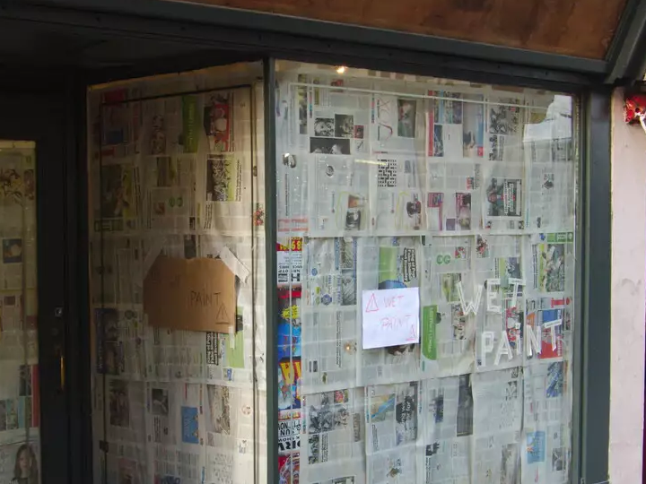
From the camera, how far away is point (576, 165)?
5696 mm

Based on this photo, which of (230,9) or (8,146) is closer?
(230,9)

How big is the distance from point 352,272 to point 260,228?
1.69 ft

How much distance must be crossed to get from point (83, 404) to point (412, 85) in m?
2.18

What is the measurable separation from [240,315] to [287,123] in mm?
833

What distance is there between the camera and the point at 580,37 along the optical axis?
5466 millimetres

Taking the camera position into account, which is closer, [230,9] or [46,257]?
[230,9]

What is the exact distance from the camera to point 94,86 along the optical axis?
5.12 m

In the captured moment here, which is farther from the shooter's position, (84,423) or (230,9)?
(84,423)

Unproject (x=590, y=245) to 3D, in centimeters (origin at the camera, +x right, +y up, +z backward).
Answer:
(138, -2, -567)

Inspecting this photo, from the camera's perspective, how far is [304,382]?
15.0 feet

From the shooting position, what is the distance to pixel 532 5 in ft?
16.8

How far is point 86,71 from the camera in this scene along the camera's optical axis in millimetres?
5067

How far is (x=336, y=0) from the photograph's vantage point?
14.4ft

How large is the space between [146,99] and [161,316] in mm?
993

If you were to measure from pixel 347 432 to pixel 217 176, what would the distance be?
1.26 metres

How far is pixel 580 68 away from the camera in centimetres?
551

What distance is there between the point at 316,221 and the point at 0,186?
1.54 metres

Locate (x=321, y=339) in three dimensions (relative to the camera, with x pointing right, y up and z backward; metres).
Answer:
(-0.01, -0.42, -4.64)

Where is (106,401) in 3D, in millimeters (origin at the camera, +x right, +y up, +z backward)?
(-1040, -764, -5129)

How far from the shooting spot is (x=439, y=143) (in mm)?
5100
